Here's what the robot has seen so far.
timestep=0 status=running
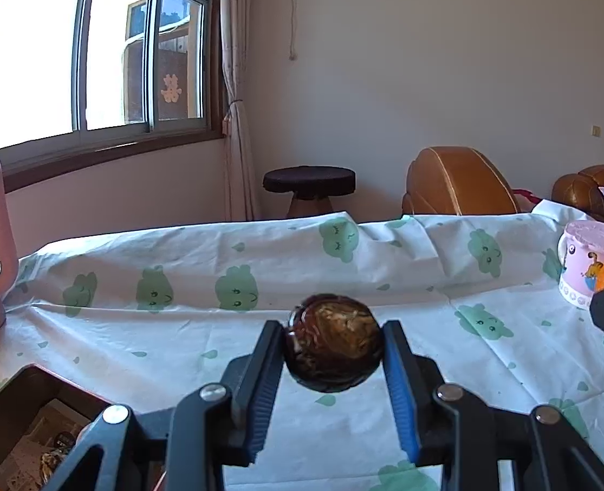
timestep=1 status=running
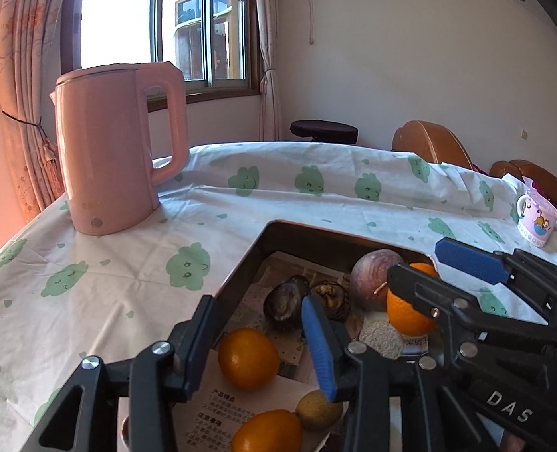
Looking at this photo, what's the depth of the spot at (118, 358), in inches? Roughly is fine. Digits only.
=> 5
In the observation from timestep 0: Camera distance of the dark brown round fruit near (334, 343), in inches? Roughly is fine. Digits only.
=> 4
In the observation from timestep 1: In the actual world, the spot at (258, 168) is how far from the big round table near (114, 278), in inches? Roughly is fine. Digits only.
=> 10
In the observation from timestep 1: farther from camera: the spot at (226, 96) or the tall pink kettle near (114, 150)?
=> spot at (226, 96)
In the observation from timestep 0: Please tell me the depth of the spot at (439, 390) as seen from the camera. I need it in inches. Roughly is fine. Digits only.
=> 3
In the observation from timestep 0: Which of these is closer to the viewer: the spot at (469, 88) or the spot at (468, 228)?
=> spot at (468, 228)
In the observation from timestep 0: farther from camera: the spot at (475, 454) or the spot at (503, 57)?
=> spot at (503, 57)
